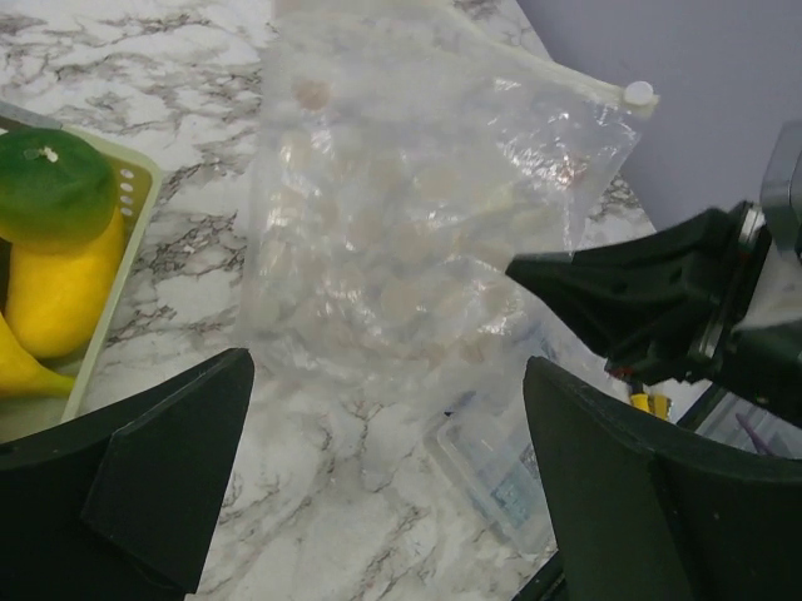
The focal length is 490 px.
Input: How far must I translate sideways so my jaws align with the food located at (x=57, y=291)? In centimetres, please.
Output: It comes to 20.9 cm to the left.
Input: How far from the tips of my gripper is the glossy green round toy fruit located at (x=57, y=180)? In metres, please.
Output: About 0.241 m.
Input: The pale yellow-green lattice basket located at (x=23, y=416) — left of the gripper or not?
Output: Yep
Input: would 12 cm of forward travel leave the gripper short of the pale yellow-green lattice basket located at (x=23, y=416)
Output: Nope
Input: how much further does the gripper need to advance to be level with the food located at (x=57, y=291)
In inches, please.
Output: 4.7 in along the approach axis.
